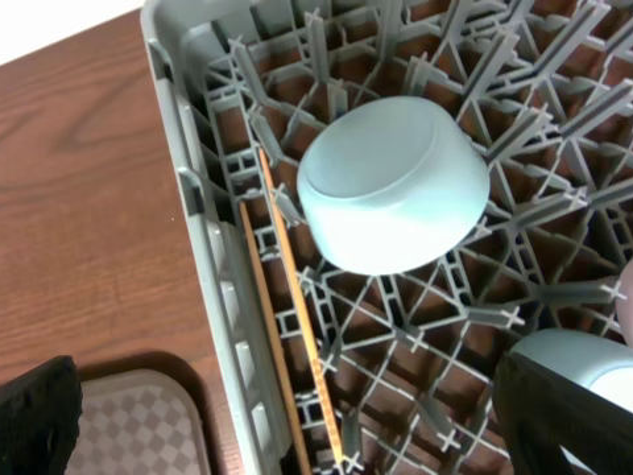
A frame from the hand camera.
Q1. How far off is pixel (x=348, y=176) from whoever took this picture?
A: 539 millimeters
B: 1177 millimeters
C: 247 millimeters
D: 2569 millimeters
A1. C

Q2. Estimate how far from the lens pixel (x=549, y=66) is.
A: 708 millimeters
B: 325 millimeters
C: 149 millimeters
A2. B

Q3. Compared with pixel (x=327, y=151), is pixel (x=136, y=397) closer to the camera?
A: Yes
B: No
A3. B

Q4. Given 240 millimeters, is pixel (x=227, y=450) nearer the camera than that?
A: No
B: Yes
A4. A

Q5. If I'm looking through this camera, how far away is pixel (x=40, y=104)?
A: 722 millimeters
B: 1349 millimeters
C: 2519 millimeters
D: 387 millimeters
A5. D

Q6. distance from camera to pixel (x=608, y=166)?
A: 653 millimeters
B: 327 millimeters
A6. B

